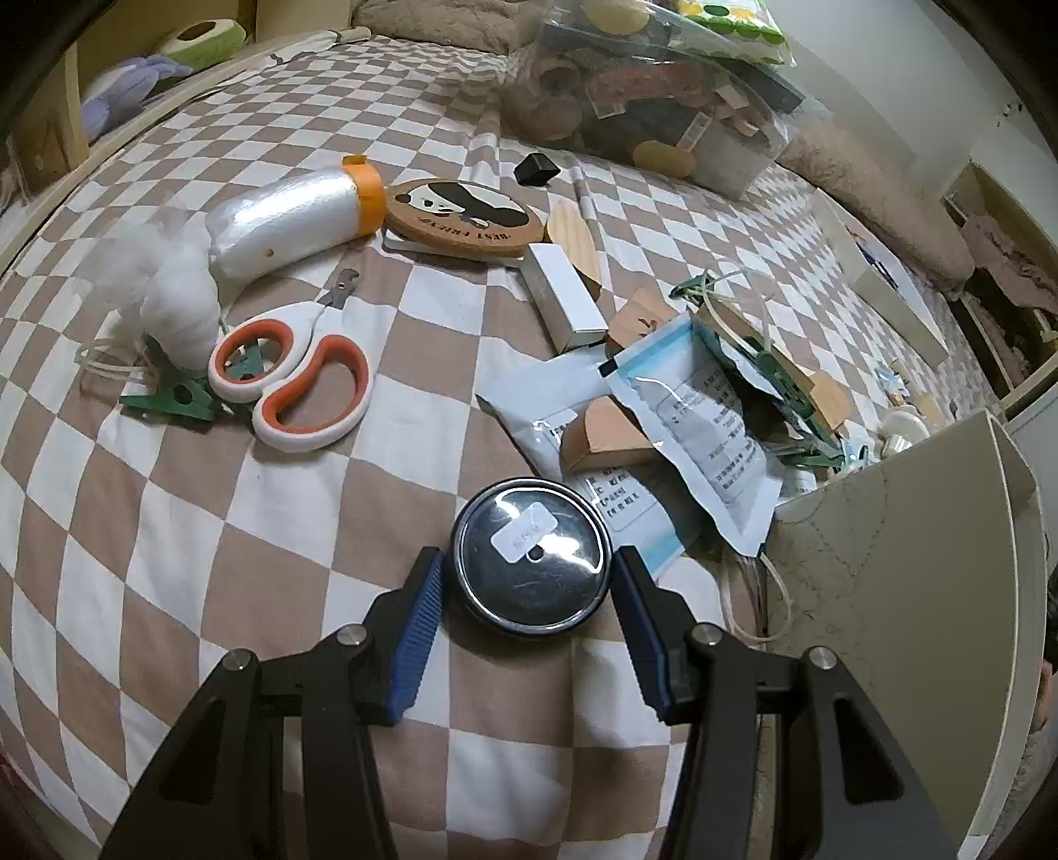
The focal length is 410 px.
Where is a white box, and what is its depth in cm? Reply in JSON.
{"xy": [565, 303], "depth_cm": 17.7}
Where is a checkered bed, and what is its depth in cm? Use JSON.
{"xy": [198, 529], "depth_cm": 9.8}
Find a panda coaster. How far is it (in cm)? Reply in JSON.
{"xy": [462, 214], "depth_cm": 19.9}
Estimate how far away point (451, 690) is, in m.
0.104
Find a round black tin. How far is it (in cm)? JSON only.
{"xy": [529, 567], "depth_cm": 11.2}
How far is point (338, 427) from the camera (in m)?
0.128
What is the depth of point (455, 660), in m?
0.109
